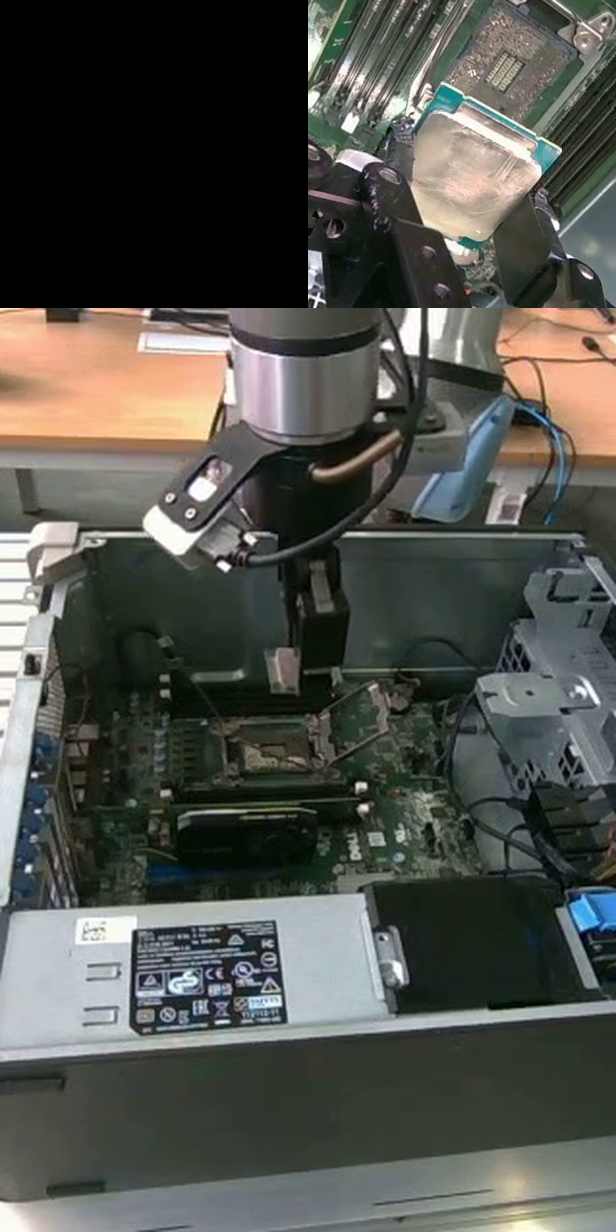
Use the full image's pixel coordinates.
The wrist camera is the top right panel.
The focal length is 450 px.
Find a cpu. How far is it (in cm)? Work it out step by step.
Position in the image: (475, 170)
Opposite edges: (414, 139), (518, 201)
Size in the image = sqrt((518 - 414)**2 + (201 - 139)**2) = 121 px
True size ~ 4.1 cm
Depth = focal length * true size / size in the image = 450 * 4.1 / 121 = 15.2 cm
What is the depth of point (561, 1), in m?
0.21
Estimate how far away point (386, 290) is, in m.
0.09
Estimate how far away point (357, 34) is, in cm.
22.2
